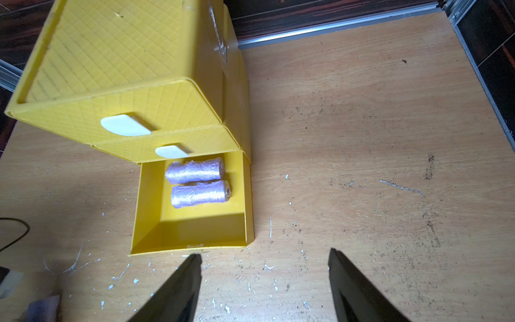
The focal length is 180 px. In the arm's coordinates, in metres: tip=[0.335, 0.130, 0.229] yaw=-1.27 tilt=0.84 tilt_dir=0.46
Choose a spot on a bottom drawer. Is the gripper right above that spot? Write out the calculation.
Bottom drawer: pixel (210, 225)
Where the gripper would land: (284, 242)
Offset right in the image: about -0.134 m
Offset up in the image: about 0.025 m
Image right, in the arm's axes = (cos(yaw), sin(yaw)) = (cos(-1.27), sin(-1.27)) = (0.296, -0.955)
Image up, in the arm's axes = (-sin(yaw), cos(yaw)) = (0.955, 0.296)
Move = offset right * image right + offset up * image up = -0.134 * (0.296, -0.955) + 0.025 * (0.955, 0.296) = (-0.016, 0.135) m
Goal = tip + move = (0.335, 0.130) + (-0.016, 0.135) = (0.319, 0.265) m
Length of the move = sqrt((-0.016)^2 + 0.135^2) = 0.136 m
Lined up (within 0.02 m)? 0.136 >= 0.02, so no
